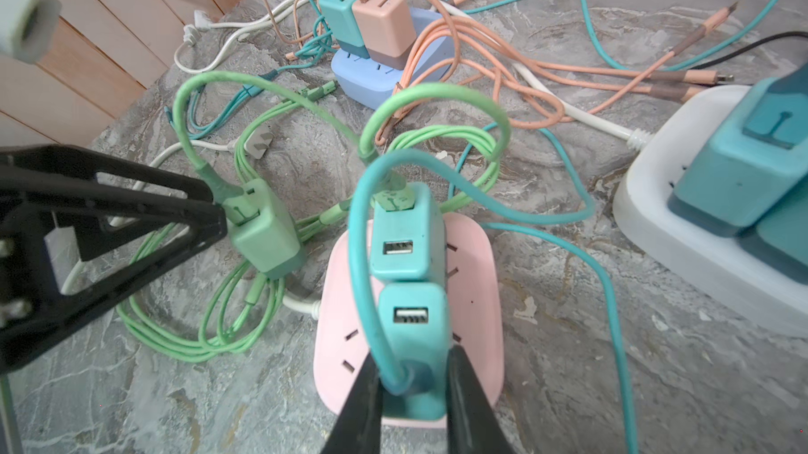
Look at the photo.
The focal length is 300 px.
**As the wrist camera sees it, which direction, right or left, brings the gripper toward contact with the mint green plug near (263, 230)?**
left

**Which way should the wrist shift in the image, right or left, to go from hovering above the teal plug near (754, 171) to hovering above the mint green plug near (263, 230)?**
left

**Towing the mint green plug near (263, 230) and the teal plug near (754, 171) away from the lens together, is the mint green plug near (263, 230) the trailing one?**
no

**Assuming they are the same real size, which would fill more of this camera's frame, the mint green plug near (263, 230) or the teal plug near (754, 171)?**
the teal plug

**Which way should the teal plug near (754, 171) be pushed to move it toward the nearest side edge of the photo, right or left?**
right

